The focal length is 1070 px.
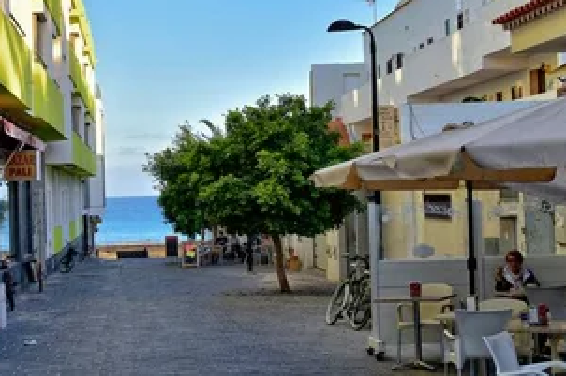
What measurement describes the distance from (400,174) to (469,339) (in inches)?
60.2

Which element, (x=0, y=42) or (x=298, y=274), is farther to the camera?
(x=298, y=274)

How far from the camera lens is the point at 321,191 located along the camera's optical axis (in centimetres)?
2301

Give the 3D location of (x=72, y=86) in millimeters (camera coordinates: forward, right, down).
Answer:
(38174, -7606, -3646)

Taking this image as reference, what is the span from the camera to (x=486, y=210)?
1746cm

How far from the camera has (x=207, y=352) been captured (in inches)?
550

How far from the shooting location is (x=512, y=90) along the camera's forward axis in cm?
2758

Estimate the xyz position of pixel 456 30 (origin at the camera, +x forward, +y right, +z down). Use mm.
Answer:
(30720, 4936, -4496)

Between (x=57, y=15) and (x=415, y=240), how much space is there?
17.9 metres

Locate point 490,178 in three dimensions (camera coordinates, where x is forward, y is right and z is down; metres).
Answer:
(10.69, 2.03, -0.10)

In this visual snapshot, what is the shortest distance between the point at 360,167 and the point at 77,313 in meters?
11.1

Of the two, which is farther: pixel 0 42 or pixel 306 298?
pixel 306 298

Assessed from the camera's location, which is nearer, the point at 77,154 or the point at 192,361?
the point at 192,361

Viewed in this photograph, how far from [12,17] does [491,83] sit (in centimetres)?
1433

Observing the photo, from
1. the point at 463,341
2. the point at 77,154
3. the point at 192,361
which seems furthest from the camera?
the point at 77,154

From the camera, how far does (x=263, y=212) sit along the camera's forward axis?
22547mm

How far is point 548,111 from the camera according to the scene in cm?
779

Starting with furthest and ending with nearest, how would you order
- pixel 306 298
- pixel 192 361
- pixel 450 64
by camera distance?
pixel 450 64
pixel 306 298
pixel 192 361

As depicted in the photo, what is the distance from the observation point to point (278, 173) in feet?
73.8

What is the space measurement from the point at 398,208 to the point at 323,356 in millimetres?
5360

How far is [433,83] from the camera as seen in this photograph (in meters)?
30.6

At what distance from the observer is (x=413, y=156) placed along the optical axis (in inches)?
346

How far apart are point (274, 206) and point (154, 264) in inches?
795
